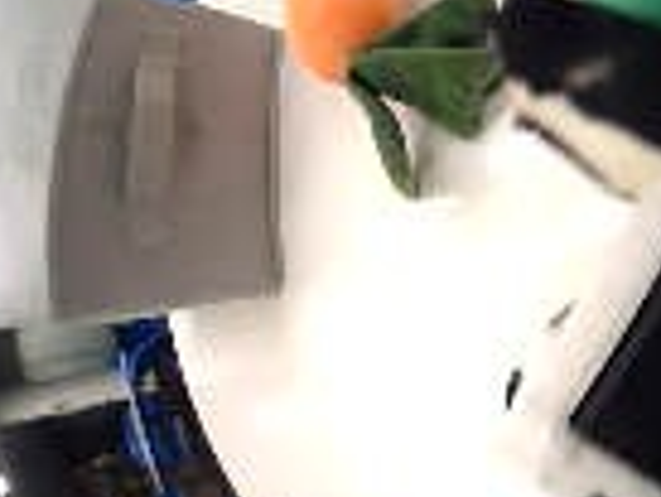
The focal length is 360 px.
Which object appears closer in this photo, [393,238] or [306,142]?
[393,238]

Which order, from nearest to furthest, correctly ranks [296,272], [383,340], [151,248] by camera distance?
[383,340], [151,248], [296,272]

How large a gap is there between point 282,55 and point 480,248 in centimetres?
25.3

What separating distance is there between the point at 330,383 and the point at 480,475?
0.401 feet

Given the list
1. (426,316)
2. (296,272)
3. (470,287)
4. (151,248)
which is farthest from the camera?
(296,272)

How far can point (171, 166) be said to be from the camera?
0.25 m

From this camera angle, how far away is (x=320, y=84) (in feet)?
0.82

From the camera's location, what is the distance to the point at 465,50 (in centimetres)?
11.5

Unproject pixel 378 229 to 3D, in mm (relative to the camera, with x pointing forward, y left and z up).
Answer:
(196, -25, 10)

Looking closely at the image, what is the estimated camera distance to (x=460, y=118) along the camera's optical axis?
0.450 feet

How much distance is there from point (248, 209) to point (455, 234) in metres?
0.17

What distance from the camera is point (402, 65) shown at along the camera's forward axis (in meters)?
0.13

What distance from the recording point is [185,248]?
0.820 feet

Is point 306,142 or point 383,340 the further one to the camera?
point 306,142

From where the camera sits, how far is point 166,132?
0.23 metres

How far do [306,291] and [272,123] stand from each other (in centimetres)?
13.5

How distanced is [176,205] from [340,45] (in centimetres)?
15.1

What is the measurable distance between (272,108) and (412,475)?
278 mm

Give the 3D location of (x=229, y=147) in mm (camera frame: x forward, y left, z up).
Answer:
(272, 75, 72)

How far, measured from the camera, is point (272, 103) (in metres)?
0.30

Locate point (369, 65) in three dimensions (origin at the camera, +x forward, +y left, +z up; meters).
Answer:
(0.145, -0.011, 0.075)

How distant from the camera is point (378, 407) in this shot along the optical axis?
0.20 metres

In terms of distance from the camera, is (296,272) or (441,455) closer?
(441,455)
